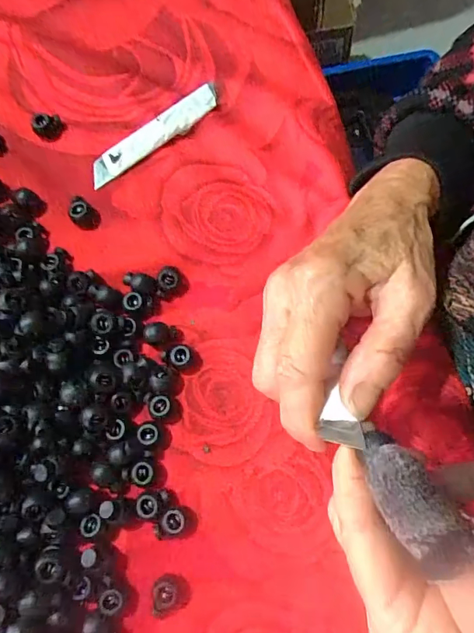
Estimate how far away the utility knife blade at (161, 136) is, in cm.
30.7
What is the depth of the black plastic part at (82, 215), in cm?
29.1
